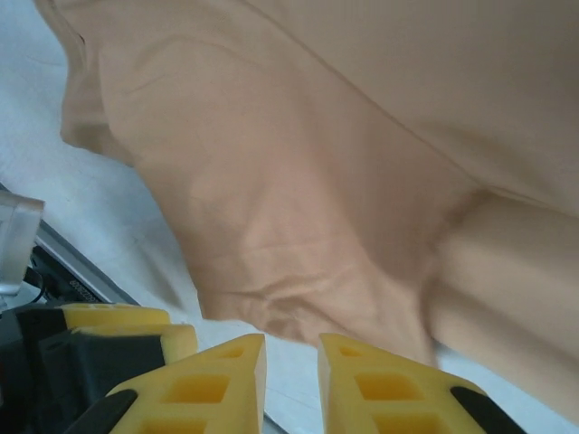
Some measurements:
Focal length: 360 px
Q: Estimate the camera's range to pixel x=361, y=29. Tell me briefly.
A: Pixel x=361, y=29 appears at a camera distance of 103 millimetres.
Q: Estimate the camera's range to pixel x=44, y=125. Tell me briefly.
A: Pixel x=44, y=125 appears at a camera distance of 247 millimetres.
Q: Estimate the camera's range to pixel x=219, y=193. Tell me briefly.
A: Pixel x=219, y=193 appears at a camera distance of 170 millimetres.
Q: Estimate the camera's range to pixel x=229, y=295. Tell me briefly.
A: Pixel x=229, y=295 appears at a camera distance of 201 millimetres.
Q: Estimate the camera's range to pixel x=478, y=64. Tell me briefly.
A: Pixel x=478, y=64 appears at a camera distance of 91 millimetres.
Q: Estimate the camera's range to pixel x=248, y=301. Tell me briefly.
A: Pixel x=248, y=301 appears at a camera distance of 193 millimetres.
